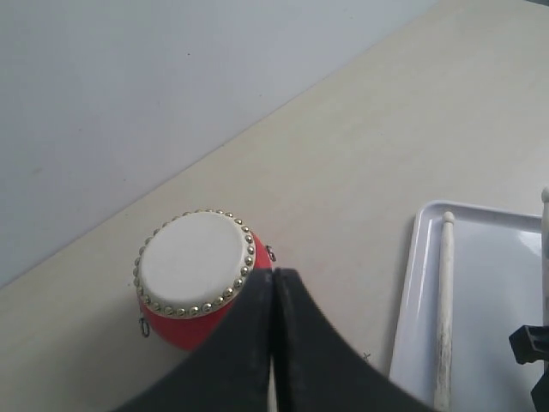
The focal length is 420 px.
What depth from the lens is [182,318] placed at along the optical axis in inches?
15.31

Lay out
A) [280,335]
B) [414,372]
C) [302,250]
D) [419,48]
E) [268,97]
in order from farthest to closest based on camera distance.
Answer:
[419,48], [268,97], [302,250], [414,372], [280,335]

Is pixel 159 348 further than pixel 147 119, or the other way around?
pixel 147 119

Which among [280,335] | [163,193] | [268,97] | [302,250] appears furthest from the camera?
[268,97]

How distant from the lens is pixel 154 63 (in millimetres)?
550

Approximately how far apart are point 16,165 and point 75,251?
0.500ft

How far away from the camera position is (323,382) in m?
0.066

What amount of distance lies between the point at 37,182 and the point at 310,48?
465 millimetres

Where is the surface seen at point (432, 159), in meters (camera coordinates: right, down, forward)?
(0.225, -0.039, 0.596)

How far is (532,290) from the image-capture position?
44.6cm

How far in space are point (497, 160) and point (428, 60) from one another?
0.870ft

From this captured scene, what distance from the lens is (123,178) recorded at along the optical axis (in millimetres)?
614

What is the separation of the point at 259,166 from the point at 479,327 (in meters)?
0.361

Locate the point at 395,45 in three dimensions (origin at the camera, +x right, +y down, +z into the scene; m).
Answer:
(0.234, -0.270, 0.810)

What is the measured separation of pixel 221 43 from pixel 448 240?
15.67 inches

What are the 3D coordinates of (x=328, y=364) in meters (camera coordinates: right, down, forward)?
(0.009, 0.030, 0.072)

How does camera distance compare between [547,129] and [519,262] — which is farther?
[547,129]

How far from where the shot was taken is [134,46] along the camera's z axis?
521 mm

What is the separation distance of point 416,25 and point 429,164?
15.35 inches

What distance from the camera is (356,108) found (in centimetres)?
70.4

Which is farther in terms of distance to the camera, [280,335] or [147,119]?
[147,119]

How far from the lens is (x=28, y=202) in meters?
0.541

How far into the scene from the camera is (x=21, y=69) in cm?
45.5
